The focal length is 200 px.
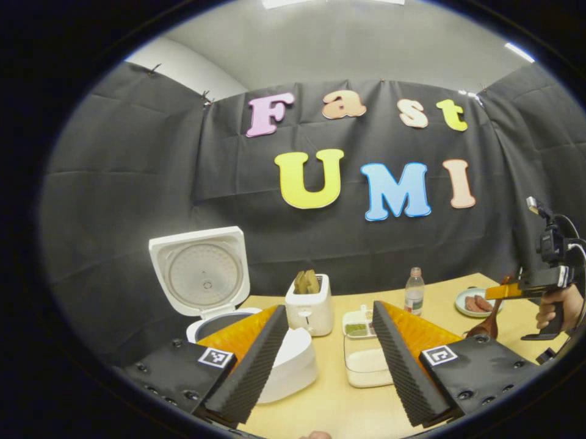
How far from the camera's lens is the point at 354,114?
0.906m

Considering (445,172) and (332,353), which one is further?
(445,172)

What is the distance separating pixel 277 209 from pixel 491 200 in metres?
1.290

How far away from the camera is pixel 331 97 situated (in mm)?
932

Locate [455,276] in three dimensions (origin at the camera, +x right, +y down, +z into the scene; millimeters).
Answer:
(935, 388, 798)

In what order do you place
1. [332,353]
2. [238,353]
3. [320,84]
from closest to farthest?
[238,353] → [332,353] → [320,84]

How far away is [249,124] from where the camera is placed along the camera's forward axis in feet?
3.395

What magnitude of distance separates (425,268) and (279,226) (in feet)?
2.743

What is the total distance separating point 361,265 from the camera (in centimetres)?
92.9

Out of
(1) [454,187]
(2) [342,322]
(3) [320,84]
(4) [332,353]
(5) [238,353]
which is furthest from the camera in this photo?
(3) [320,84]

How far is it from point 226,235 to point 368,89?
3.904ft

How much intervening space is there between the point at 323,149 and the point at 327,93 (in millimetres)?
461

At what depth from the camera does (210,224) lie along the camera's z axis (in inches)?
41.52

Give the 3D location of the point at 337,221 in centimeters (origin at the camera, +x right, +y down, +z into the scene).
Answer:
(21.9, 1.2, 94.7)

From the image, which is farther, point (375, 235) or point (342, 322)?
point (375, 235)

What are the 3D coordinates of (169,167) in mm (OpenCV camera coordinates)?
(-712, -324, 905)

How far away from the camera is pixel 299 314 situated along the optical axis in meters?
0.546

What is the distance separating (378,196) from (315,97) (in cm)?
77.6

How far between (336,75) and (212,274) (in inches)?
100.77

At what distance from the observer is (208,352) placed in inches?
2.68

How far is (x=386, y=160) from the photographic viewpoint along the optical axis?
883mm

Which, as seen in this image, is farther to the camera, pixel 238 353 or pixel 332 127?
pixel 332 127

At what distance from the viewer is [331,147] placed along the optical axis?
3.102 feet
